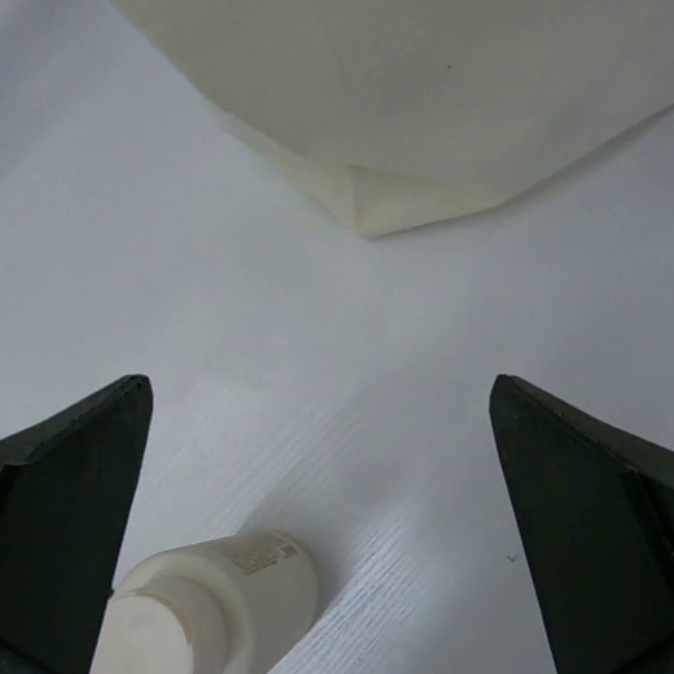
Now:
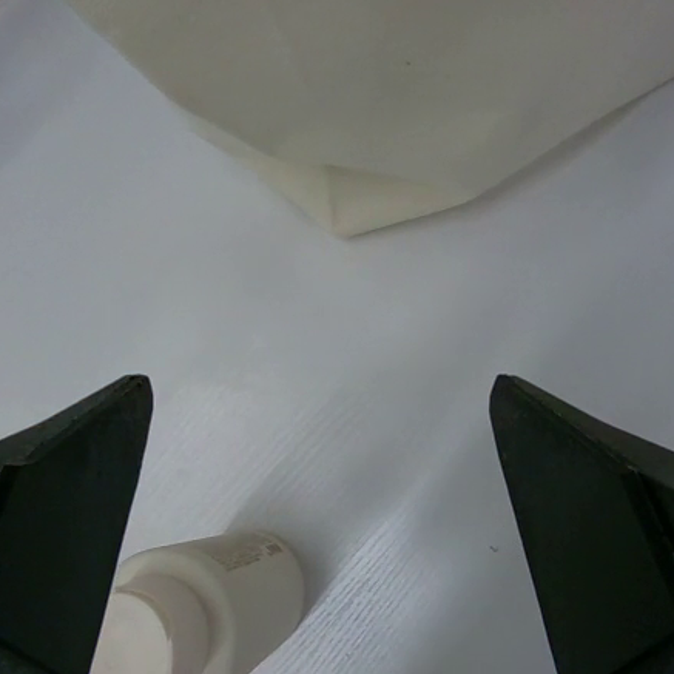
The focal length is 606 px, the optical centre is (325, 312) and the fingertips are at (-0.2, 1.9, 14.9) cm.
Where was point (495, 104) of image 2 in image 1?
[533, 110]
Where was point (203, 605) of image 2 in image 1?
[222, 608]
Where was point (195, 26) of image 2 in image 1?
[235, 24]
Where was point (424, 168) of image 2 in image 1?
[456, 172]
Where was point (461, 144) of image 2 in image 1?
[495, 149]
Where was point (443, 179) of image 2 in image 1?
[470, 182]
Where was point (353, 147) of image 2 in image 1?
[386, 149]
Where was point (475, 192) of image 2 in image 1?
[503, 196]
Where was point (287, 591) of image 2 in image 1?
[303, 594]
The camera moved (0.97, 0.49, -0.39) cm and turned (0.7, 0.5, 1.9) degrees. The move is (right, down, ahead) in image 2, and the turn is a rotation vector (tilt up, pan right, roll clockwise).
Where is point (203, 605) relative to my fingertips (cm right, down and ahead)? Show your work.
Match in image 1: (222, 608)
Lens distortion: small
With the camera's turn undone = (222, 608) rotated by (-0.7, -0.5, -1.9) degrees = (226, 621)
Disparity in x = 226 - 203 = 23 px
Pixels from centre = 226 - 325 = -99 px
Depth = (focal length · move right - pixels from centre · move ahead) / disparity = (606 · 0.97 - (-99) · (-0.39)) / 23 = (587.82 - 38.61) / 23 = 549.21 / 23 = 23.9 cm
Right of the camera ≈ -4.9 cm
Down from the camera ≈ 11.7 cm
From the fingertips = (right, down, depth) - fingertips = (-4.9, 11.7, 23.9) - (-0.2, 1.9, 14.9) = (-4.7, 9.8, 9.0) cm
Would closing now pinch that exact spot? no
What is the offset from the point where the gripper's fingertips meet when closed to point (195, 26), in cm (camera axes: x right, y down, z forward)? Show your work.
Match in image 1: (235, 24)
Lens distortion: small
With the camera's turn undone = (235, 24) rotated by (-0.7, -0.5, -1.9) degrees = (221, 36)
Disparity in x = 221 - 195 = 26 px
Pixels from centre = 221 - 325 = -104 px
Depth = (focal length · move right - pixels from centre · move ahead) / disparity = (606 · 0.97 - (-104) · (-0.39)) / 26 = (587.82 - 40.56) / 26 = 547.26 / 26 = 21.0 cm
Right of the camera = (x - centre x) · depth / focal length = (195 - 325) · 21.0 / 606 = -4.5 cm
Down from the camera = (y - centre y) · depth / focal length = (26 - 312) · 21.0 / 606 = -9.9 cm
From the fingertips = (right, down, depth) - fingertips = (-4.5, -9.9, 21.0) - (-0.2, 1.9, 14.9) = (-4.3, -11.8, 6.1) cm
Would closing now pinch that exact spot? no
